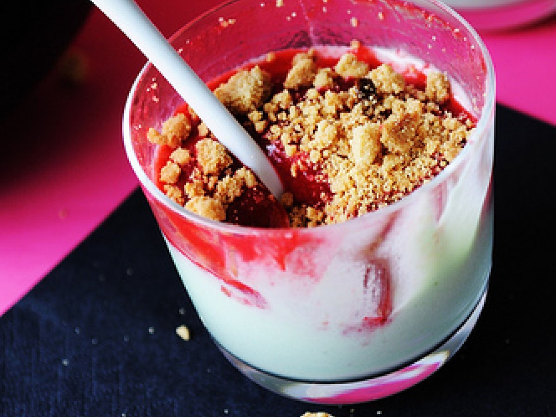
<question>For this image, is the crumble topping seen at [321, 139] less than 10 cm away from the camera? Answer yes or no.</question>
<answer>no</answer>
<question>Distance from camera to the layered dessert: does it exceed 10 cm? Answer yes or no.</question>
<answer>yes</answer>
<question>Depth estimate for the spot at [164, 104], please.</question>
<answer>around 30.2 cm</answer>
